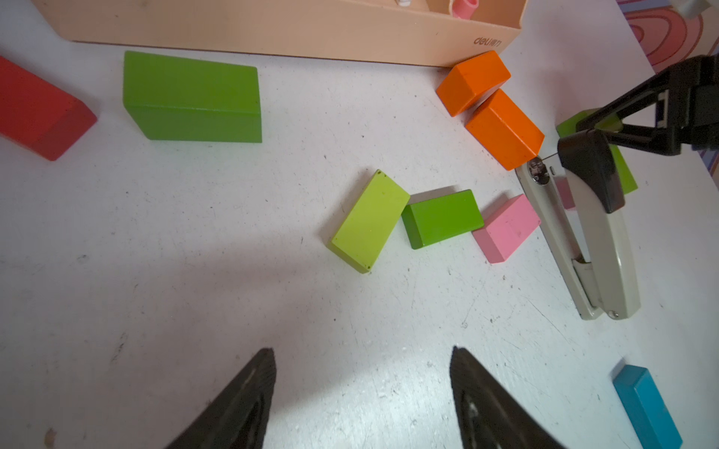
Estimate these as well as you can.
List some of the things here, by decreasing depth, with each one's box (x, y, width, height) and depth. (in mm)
lime green block: [556, 109, 82, 86]; 251 mm
pink block: [554, 177, 22, 34]; 222 mm
orange block: [465, 89, 79, 82]; 214 mm
orange block: [436, 51, 75, 66]; 207 mm
blue block: [613, 365, 70, 84]; 201 mm
pink block: [473, 194, 68, 70]; 195 mm
beige box: [32, 0, 495, 67]; 192 mm
green block: [402, 190, 82, 59]; 175 mm
green block: [328, 170, 82, 103]; 154 mm
green block: [123, 51, 139, 92]; 122 mm

